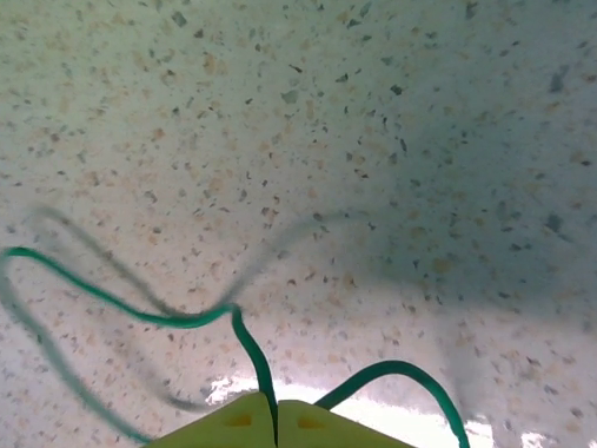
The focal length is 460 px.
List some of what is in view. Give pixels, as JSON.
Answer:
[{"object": "green cable", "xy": [150, 316]}]

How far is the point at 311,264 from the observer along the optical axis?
0.129m

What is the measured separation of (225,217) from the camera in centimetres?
13.5

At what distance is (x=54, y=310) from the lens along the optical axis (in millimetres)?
160

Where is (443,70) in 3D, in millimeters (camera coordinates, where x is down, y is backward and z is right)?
(-36, -113, 34)

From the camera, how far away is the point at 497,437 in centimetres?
12.0

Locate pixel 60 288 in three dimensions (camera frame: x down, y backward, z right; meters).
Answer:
(0.023, -0.158, -0.085)

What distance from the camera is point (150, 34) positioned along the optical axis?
13.5cm

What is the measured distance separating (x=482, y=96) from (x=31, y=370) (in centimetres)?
17.9

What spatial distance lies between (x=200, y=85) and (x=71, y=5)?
5.2 centimetres

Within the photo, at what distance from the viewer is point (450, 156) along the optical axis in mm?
115

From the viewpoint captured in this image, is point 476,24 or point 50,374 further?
point 50,374

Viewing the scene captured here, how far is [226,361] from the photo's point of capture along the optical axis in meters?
0.141

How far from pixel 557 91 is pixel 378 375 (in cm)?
8.2

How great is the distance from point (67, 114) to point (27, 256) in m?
0.054

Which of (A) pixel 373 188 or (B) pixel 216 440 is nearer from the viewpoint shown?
(B) pixel 216 440

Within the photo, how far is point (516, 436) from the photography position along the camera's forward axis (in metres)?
0.118

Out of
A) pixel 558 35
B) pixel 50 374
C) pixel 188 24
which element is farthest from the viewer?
pixel 50 374
